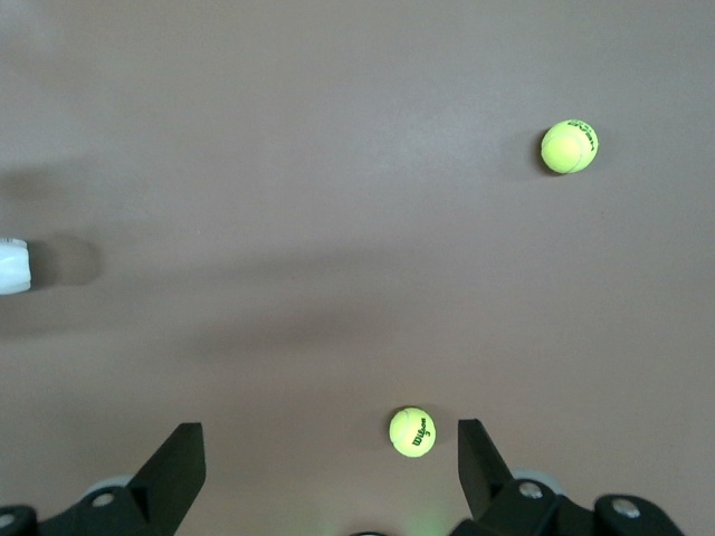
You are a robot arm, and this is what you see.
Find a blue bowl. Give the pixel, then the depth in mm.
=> I don't see a blue bowl.
Where in the image do you see a ball, and how far from the camera (in mm)?
=> column 412, row 431, 619 millimetres
